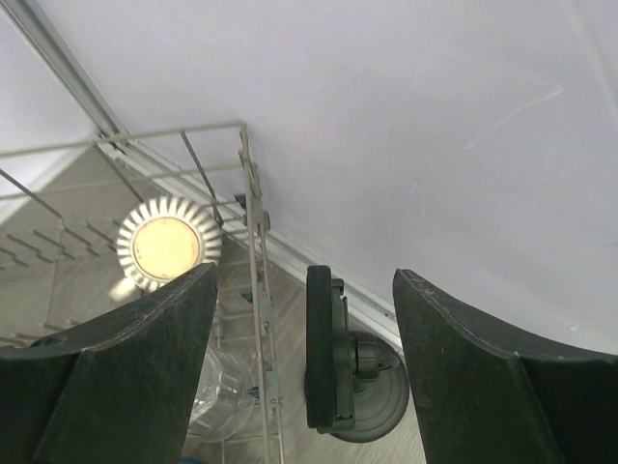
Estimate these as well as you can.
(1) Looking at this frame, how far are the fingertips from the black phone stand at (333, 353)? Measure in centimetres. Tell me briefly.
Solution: Estimated at 5.3 centimeters.
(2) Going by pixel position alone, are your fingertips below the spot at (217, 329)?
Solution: No.
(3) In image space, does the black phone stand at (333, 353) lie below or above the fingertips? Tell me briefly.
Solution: The black phone stand at (333, 353) appears below the fingertips in the photo.
